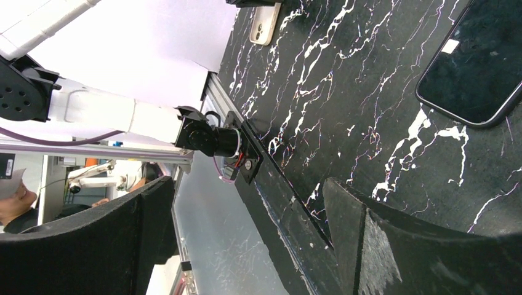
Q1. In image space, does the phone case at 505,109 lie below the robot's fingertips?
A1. No.

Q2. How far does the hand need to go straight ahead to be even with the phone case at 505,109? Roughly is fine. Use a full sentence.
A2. To be level with the phone case at 505,109, the gripper must still advance 7 cm.

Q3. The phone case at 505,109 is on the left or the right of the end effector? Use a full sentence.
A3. Compared with the jaws, the phone case at 505,109 is off to the right.

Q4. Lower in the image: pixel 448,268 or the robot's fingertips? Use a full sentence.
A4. In the image, pixel 448,268 appears lower than the robot's fingertips.

